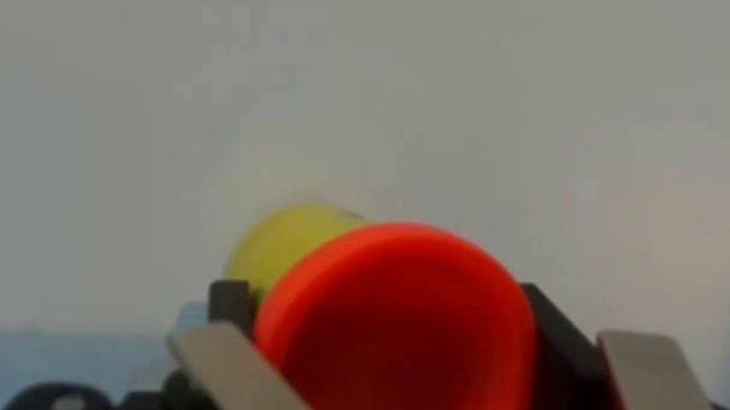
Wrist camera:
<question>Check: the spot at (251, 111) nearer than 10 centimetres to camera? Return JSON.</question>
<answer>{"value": false}</answer>
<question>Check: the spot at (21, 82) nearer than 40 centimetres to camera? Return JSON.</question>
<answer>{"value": true}</answer>
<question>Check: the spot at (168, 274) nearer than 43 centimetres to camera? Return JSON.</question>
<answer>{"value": true}</answer>
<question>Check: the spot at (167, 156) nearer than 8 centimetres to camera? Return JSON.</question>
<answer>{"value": false}</answer>
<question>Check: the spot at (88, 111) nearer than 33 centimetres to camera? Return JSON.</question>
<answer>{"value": true}</answer>
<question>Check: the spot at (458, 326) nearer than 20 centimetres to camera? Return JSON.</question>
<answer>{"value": true}</answer>
